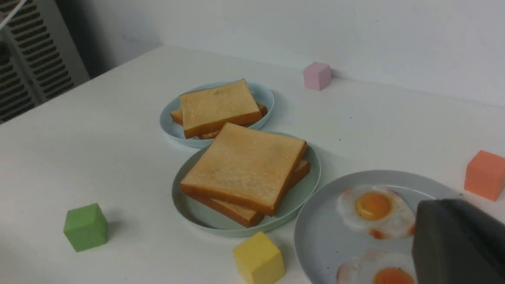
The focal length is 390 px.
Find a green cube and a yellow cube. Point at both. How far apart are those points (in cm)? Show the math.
Green cube: at (85, 226), depth ≈ 43.6 cm
Yellow cube: at (257, 256), depth ≈ 36.9 cm
Offset across the image ≈ 19.4 cm
Depth offset = 43.6 − 36.9 = 6.7 cm
Total distance = √(offset across the image² + depth offset²) = √(19.4² + 6.7²) = 20.5 cm
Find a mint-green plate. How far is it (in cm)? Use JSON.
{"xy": [213, 222], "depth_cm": 45.7}
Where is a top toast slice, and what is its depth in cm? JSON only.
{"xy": [242, 170], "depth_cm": 46.6}
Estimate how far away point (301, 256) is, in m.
0.39
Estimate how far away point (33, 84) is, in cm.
108.3
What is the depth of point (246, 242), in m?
0.38
